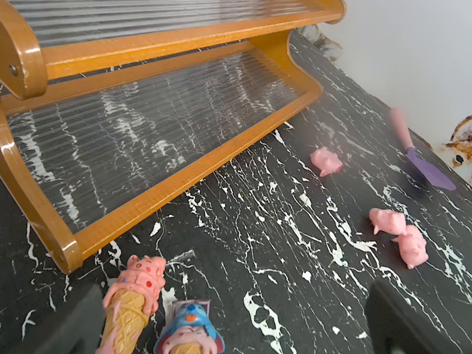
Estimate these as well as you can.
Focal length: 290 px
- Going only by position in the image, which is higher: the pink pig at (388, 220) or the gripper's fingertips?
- the pink pig at (388, 220)
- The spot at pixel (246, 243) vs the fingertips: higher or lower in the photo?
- higher
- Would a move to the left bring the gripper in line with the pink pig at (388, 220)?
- no
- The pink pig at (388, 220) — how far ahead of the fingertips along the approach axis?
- about 0.233 m
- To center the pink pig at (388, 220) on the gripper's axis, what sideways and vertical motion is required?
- 0.202 m right / 0.181 m down
